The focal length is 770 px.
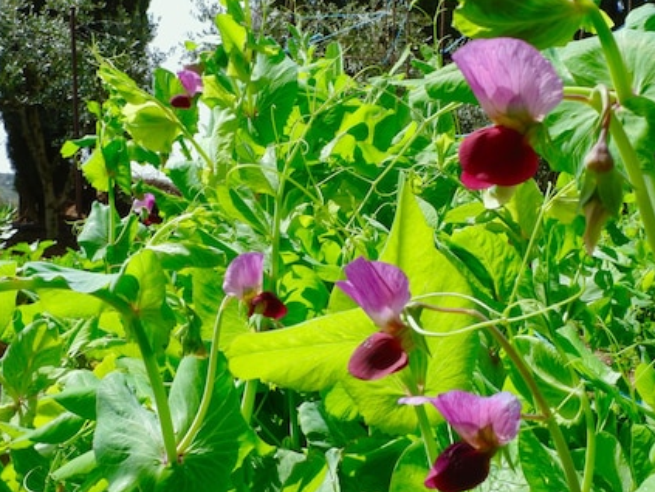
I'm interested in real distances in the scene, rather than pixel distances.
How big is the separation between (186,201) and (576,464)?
0.66 m

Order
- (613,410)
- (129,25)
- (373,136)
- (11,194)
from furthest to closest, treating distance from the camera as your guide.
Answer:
(11,194), (129,25), (373,136), (613,410)

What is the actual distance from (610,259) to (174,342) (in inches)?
26.4

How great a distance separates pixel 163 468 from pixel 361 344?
0.20 m

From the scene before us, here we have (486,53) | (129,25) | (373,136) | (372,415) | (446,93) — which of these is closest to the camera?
(486,53)

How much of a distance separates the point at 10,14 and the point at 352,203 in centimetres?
1232

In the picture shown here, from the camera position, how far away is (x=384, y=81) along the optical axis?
3.37ft

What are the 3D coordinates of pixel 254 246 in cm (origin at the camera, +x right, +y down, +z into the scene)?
(-8, 0, 80)

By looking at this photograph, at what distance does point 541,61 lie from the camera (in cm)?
30

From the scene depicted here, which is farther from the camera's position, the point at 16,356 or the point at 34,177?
the point at 34,177

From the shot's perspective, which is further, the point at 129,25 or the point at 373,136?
the point at 129,25

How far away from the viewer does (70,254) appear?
1.06m

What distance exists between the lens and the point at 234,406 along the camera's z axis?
501 millimetres

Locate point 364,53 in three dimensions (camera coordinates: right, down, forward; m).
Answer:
(0.40, -2.05, 8.07)

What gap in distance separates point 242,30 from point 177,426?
0.43 meters

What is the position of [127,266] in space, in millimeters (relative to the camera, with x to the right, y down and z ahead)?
(-126, 13, 490)

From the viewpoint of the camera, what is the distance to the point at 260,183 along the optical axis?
741mm

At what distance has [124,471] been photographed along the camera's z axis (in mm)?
488

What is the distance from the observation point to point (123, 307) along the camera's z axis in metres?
0.46

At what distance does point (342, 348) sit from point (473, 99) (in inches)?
5.6

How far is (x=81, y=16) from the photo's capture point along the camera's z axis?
38.3ft

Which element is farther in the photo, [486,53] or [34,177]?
[34,177]

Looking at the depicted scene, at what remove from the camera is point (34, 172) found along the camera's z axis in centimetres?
1298
